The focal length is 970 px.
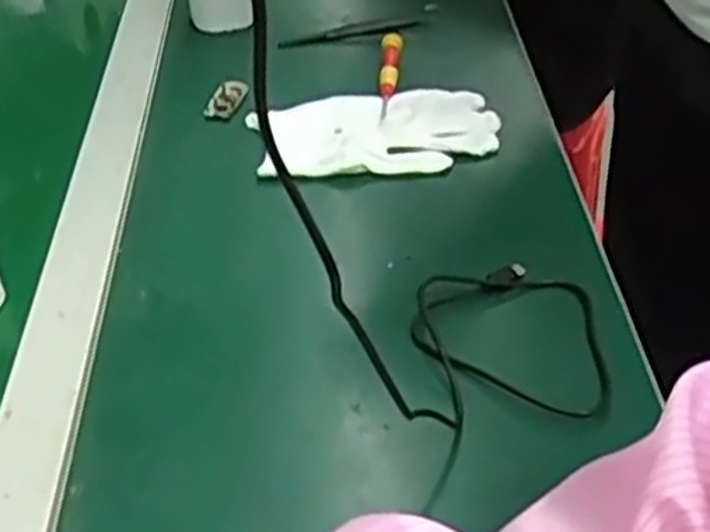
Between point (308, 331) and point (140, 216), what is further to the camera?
point (140, 216)

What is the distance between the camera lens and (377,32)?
0.810m

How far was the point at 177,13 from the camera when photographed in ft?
2.650

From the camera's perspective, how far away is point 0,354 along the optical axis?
574mm

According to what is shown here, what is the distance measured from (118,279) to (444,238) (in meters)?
0.202

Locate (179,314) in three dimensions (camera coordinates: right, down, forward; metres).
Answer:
(-0.103, 0.028, 0.561)

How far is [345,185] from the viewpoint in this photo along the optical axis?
64.5 centimetres

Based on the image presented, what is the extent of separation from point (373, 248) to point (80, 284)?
0.176 m

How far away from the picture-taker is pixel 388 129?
67.6 centimetres

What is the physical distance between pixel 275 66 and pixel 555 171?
0.293 meters

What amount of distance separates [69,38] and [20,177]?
0.332m

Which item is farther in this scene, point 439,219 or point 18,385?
point 439,219

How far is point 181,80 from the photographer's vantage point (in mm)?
749

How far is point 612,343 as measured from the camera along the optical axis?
20.74 inches

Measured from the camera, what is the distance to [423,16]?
81.6 cm

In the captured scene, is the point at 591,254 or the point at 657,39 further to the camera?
the point at 657,39

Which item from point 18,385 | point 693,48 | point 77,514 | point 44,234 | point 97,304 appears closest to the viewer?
point 77,514

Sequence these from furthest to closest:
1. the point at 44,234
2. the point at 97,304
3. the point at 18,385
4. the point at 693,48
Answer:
1. the point at 693,48
2. the point at 44,234
3. the point at 97,304
4. the point at 18,385

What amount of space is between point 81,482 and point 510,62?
0.459 metres

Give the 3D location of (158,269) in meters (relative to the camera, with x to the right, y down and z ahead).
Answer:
(-0.119, 0.002, 0.582)

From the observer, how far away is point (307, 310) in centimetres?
57.2

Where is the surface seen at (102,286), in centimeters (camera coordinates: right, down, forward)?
(-15.0, 1.2, 56.6)

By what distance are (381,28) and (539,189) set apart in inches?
10.06
